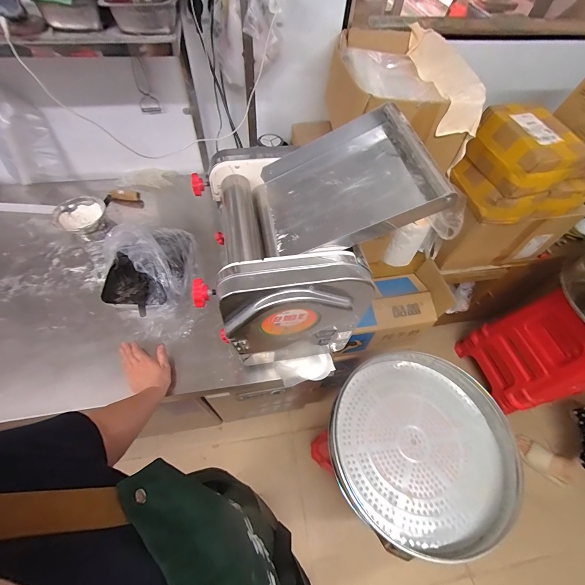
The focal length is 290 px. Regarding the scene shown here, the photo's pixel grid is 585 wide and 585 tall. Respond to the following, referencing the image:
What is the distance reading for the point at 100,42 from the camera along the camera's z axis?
1.930 ft

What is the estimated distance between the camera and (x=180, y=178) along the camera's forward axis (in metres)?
1.03

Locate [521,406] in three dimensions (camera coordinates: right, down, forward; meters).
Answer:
(1.017, 0.504, 1.297)

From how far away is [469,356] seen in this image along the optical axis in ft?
4.98

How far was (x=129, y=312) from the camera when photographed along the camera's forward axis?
78.3 cm

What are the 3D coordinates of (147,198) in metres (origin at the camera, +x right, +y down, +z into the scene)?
(-0.497, -0.321, 1.000)

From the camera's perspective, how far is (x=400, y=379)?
96.3 centimetres

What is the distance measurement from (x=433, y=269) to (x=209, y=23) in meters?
0.94

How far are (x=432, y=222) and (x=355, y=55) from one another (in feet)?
1.67

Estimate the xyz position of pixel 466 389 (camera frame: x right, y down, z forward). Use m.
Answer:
(0.575, 0.321, 0.963)

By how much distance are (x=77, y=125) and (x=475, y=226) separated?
1.24 meters

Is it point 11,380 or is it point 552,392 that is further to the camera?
point 552,392

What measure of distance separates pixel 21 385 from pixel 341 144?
865 millimetres

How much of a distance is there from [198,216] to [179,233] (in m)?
0.14

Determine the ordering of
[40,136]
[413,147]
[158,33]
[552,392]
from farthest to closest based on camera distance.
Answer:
[552,392]
[40,136]
[158,33]
[413,147]

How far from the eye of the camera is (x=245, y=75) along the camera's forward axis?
78.7 centimetres

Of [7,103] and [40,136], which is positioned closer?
[7,103]

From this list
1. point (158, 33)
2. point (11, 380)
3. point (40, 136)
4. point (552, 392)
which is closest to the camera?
point (158, 33)

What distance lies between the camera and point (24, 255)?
0.84 m

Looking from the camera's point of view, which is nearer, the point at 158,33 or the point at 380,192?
the point at 380,192

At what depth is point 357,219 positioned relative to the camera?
48.3cm

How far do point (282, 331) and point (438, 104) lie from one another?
53.8cm

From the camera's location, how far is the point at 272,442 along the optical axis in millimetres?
1315
